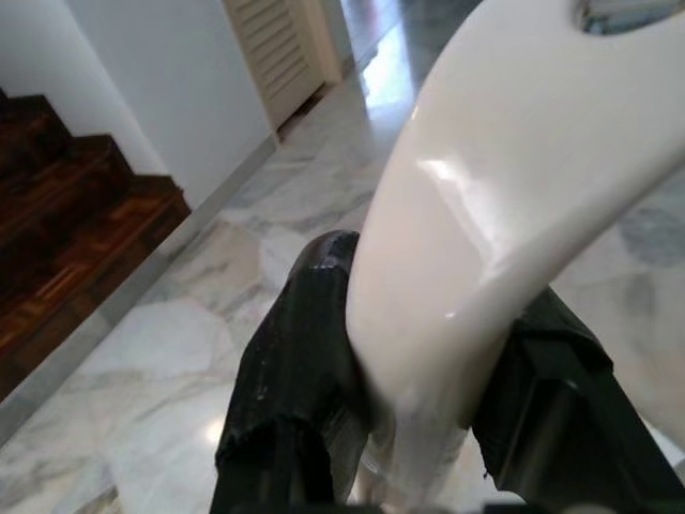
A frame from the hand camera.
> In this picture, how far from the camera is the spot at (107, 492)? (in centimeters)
89.3 cm.
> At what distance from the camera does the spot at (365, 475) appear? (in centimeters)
7.5 cm.
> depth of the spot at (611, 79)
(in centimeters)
6.1 cm.
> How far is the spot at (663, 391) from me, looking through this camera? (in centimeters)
77.9 cm.
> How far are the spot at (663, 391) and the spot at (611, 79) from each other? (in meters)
0.941 m.
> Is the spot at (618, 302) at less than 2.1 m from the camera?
Yes.
